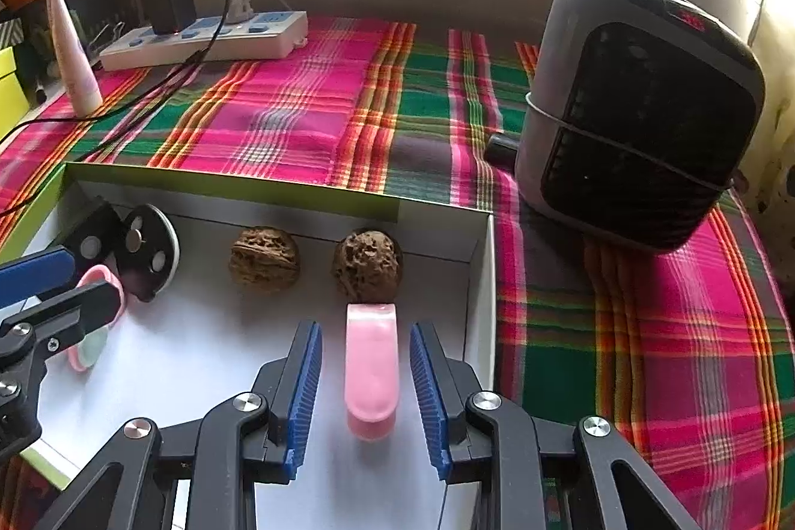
The width of the pink case at pixel x=371, y=369 is 0.017 m.
From the lens, the pink case at pixel x=371, y=369 is about 0.113 m away.
